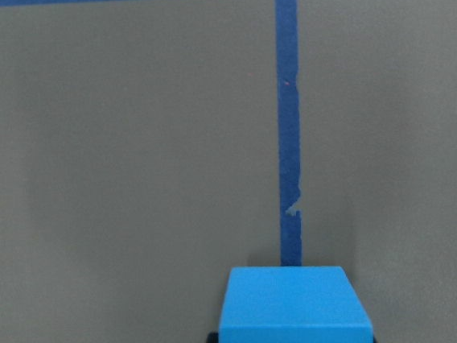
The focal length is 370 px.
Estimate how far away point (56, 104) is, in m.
0.177
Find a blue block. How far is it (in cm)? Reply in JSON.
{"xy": [285, 304], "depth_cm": 13.0}
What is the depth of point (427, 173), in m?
0.169
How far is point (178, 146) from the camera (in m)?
0.175
